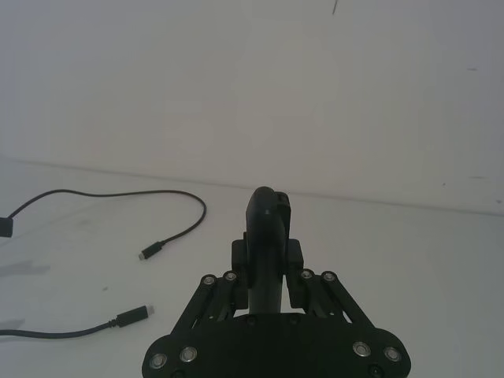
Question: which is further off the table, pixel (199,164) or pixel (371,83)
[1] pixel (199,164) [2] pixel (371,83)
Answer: 2

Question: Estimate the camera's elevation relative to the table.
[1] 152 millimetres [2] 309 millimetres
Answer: 2

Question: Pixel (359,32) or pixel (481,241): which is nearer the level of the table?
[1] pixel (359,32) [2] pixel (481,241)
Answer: 2

